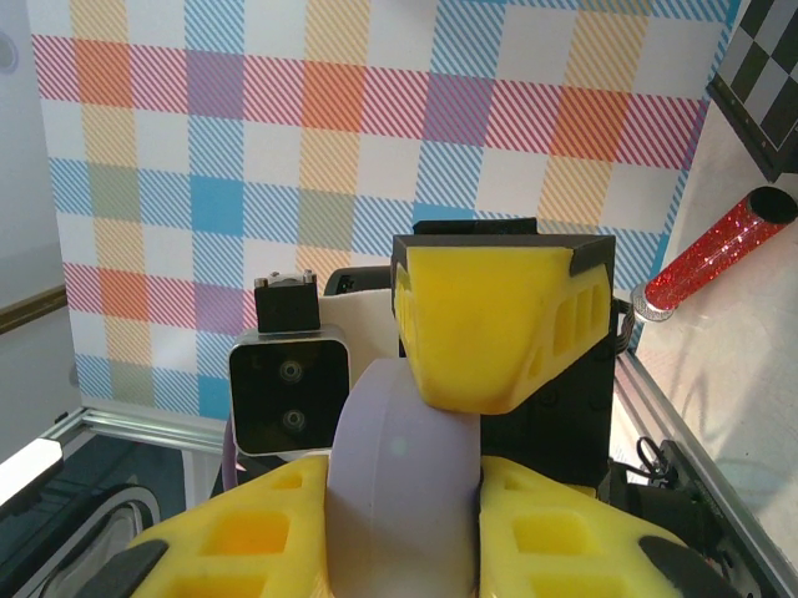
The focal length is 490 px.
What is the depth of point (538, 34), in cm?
62.1
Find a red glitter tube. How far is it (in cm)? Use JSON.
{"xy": [766, 211], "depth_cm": 39.5}
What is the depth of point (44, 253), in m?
2.090
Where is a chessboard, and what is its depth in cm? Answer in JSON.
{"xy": [754, 84], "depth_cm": 40.9}
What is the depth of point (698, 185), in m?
0.565
